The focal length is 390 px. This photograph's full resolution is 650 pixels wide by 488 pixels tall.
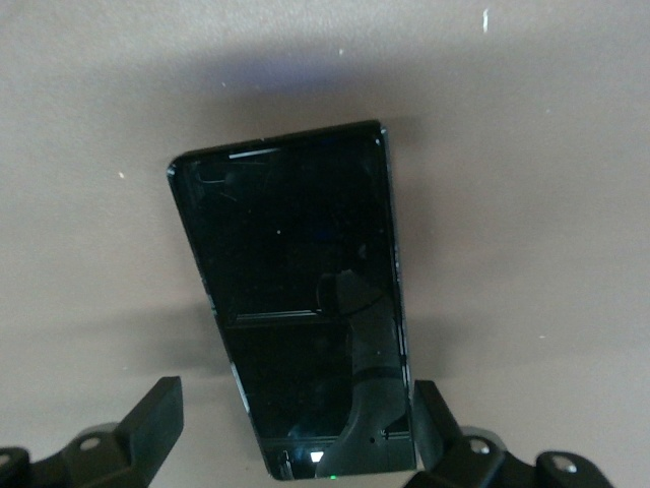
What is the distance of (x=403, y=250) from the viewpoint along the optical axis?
149mm

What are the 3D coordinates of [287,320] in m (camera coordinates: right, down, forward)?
(-0.014, 0.027, 0.143)

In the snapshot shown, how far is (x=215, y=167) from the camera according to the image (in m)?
0.119

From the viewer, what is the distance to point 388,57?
12.0cm

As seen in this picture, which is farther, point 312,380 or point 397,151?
point 312,380

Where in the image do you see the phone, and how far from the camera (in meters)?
(295, 295), 0.139 meters

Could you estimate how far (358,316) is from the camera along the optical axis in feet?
0.465

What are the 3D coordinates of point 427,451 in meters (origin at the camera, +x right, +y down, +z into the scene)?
(0.032, 0.067, 0.127)

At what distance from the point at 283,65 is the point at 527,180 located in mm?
91

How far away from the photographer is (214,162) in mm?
118

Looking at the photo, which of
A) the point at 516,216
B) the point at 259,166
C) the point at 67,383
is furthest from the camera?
the point at 67,383

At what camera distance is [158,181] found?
137 millimetres

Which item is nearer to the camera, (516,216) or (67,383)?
(516,216)

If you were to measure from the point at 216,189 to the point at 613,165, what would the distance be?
134 mm

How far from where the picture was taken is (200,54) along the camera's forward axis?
0.119 meters

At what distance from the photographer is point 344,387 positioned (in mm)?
157

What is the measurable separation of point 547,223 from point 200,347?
147 millimetres

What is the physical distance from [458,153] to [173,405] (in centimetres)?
13.5
